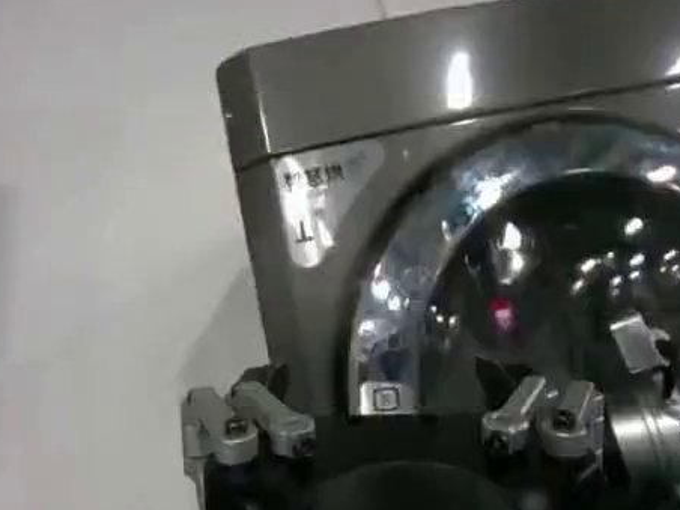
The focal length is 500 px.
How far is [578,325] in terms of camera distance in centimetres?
55.6

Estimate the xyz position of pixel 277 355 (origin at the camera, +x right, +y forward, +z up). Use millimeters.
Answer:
(-67, 541, -109)

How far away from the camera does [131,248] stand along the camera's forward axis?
113.6 centimetres

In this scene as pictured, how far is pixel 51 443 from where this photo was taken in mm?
1060

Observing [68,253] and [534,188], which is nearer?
[534,188]

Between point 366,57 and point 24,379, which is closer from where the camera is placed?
point 366,57

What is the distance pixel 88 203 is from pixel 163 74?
1.160 feet

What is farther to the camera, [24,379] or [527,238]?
[24,379]

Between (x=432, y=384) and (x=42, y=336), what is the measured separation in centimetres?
93.0

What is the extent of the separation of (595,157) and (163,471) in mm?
1007

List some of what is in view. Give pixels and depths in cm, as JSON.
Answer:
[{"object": "dryer", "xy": [485, 78], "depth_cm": 55.7}]

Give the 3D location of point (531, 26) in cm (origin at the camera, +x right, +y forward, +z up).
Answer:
(22.5, 56.9, 26.8)

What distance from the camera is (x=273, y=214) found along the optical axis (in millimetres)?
543

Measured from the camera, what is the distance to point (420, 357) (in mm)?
512

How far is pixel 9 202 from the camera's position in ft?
3.736

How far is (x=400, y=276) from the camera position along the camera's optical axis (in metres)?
0.515

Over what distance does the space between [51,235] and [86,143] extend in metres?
0.224

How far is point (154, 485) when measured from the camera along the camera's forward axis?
1.055 meters
